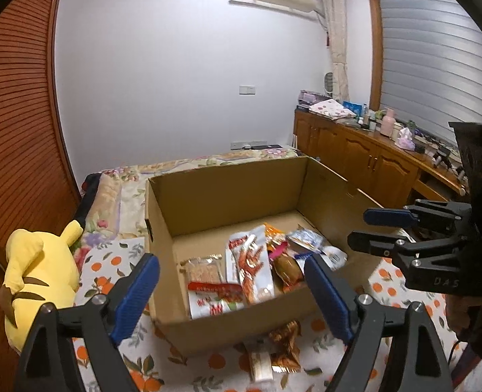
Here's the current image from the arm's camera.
<question>Depth to the silver packet at (304, 239), please. (Unit: mm) No need to be exact.</question>
<answer>339 millimetres</answer>
<question>Of the open cardboard box at (224, 192) and the wooden cabinet at (370, 165), is the latter farther from the camera? (yes/no)</question>
<answer>Yes</answer>
<question>Judging by depth only, is the red-and-white chicken-feet packet at (251, 269) nearer to the viewer than the spot at (266, 38)? (yes/no)</question>
<answer>Yes</answer>
<question>Work out how far the spot at (326, 134) is from the camera's viewpoint. (Unit: mm) No need to be exact.</question>
<answer>1798 millimetres</answer>
<question>The spot at (353, 63) — depth in mm? No need to be exact.</question>
<answer>1588 millimetres</answer>
<question>need distance the open cardboard box at (224, 192) to the silver packet at (304, 239)
(Unit: mm) No need to be exact.</question>
<answer>160 millimetres</answer>
<question>I'm trying to tell which is farther from the camera, the spot at (129, 140) or the spot at (232, 228).</question>
<answer>The spot at (129, 140)</answer>
